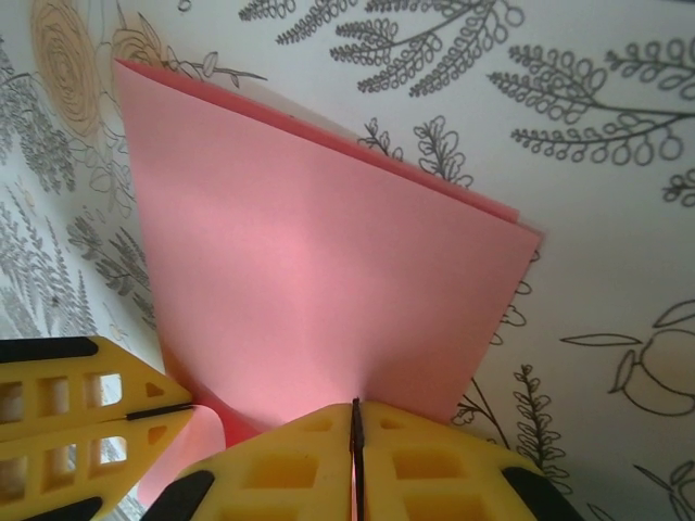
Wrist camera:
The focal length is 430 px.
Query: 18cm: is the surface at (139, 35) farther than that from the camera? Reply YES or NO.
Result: NO.
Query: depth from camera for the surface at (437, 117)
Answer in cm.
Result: The surface at (437, 117) sits about 6cm away.
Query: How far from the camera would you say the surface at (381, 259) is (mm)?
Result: Maybe 75mm.
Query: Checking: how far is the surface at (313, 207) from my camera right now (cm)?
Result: Its depth is about 8cm.
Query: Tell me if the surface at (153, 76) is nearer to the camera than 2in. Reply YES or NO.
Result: NO.
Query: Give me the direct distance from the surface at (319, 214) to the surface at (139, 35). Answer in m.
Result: Around 0.06m, point to point.
